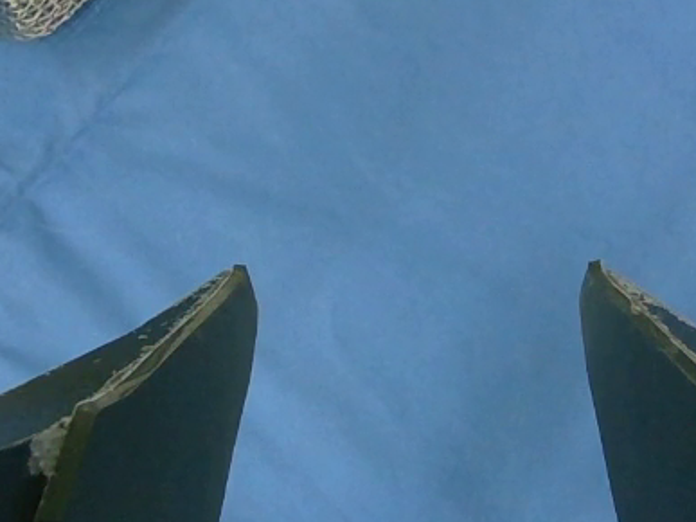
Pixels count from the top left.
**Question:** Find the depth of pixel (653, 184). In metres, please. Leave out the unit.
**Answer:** 0.292

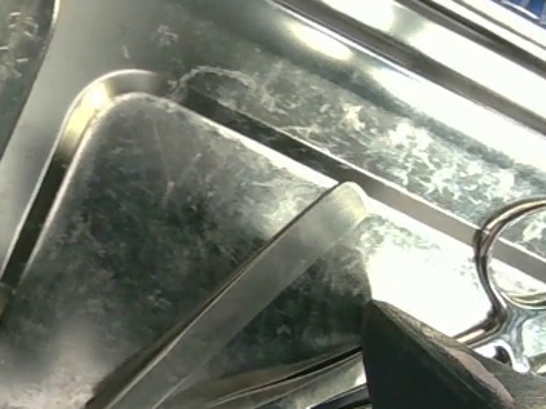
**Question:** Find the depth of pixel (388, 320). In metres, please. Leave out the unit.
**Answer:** 0.136

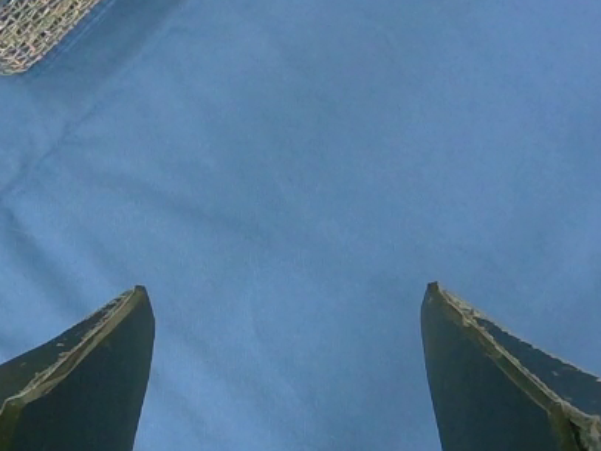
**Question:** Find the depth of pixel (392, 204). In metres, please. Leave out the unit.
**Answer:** 0.291

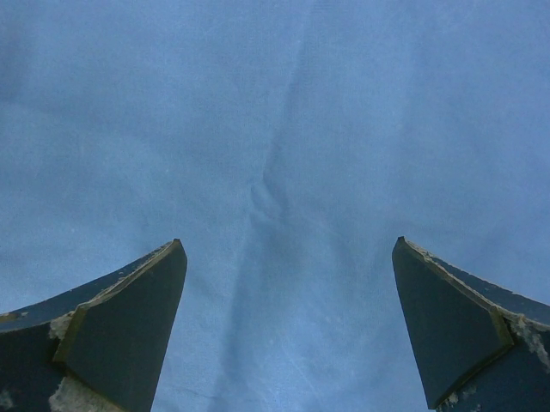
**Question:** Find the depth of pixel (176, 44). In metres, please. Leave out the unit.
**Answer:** 0.248

